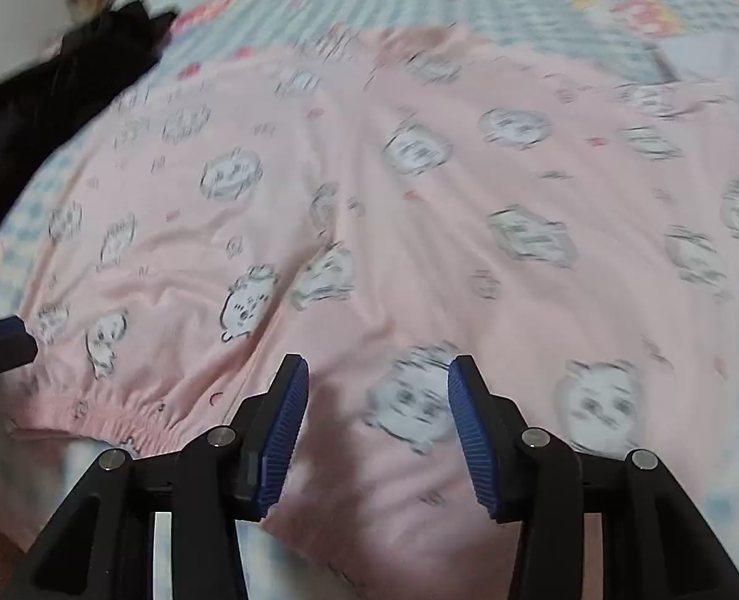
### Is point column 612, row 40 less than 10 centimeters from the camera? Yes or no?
No.

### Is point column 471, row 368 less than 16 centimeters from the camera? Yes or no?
Yes.

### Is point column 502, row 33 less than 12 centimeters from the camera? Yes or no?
No.

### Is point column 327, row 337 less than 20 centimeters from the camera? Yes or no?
Yes.

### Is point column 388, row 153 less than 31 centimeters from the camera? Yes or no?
Yes.

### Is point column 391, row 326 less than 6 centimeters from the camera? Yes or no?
No.

